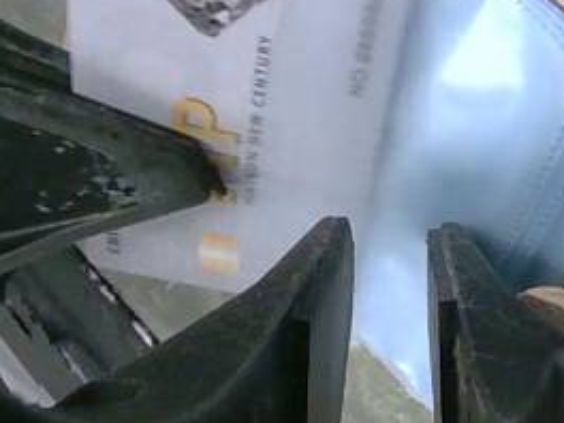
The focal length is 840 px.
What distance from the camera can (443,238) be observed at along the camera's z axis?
0.425 ft

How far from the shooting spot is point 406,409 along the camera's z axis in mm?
195

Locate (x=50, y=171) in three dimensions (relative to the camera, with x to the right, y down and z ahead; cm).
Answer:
(-4.0, -0.7, 15.7)

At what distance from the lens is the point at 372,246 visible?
0.164 m

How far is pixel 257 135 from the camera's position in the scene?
0.152m

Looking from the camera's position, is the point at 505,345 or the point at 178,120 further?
the point at 178,120

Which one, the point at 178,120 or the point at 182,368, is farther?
the point at 178,120

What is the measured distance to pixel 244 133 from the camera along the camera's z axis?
15.2 cm

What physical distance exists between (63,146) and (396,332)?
7.3 centimetres

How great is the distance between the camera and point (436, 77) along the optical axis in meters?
0.134

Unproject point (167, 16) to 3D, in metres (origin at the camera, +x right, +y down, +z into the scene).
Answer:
(-0.018, -0.031, 0.137)

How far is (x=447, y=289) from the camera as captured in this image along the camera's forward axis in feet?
0.348

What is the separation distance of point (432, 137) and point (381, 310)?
4.6 centimetres

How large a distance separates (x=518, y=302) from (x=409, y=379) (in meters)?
0.081

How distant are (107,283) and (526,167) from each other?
0.689 ft

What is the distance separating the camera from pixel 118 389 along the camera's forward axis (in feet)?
0.261

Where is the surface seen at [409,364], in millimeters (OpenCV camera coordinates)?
(26, 31, 174)

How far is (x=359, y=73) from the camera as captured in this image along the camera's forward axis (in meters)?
0.140

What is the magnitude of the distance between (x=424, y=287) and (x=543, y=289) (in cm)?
3.2
